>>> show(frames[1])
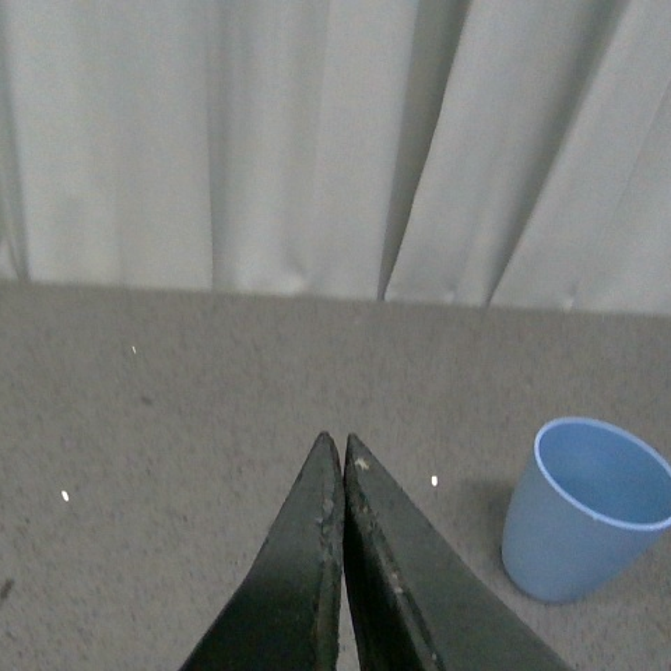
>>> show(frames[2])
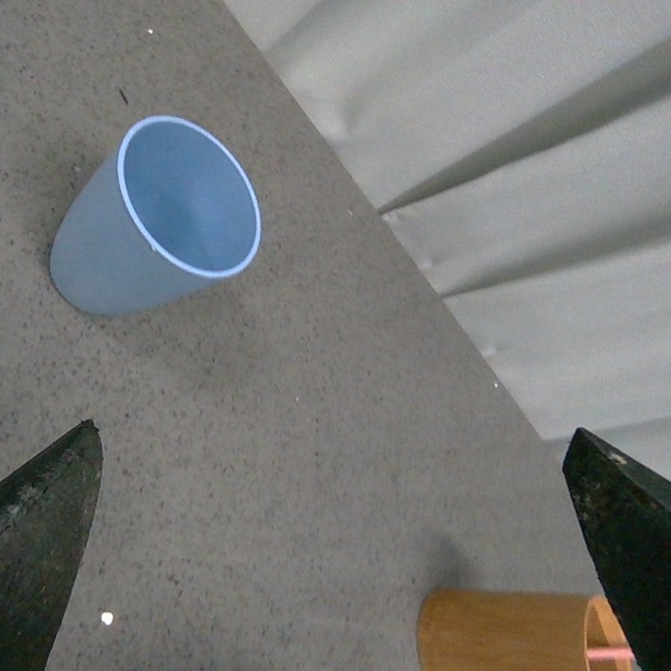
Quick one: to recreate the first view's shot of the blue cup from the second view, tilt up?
yes
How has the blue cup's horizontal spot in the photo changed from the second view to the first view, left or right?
right
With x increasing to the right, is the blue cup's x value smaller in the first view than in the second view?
no
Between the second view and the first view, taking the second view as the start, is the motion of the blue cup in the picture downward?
yes
